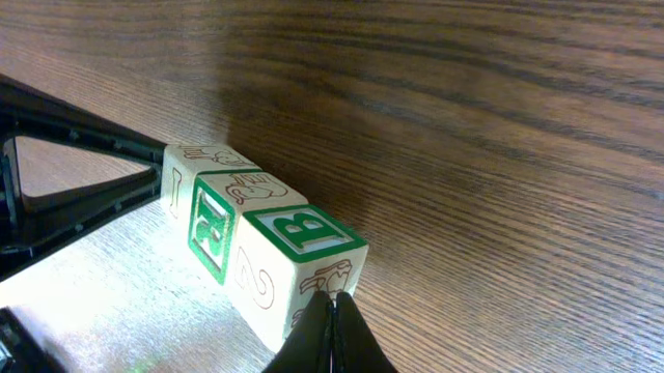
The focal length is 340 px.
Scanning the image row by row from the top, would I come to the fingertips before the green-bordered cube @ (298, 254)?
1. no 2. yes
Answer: 1
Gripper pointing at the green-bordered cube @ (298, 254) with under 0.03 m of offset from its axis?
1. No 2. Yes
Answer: 2
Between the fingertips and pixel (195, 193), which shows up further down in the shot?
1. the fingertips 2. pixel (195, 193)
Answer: 1
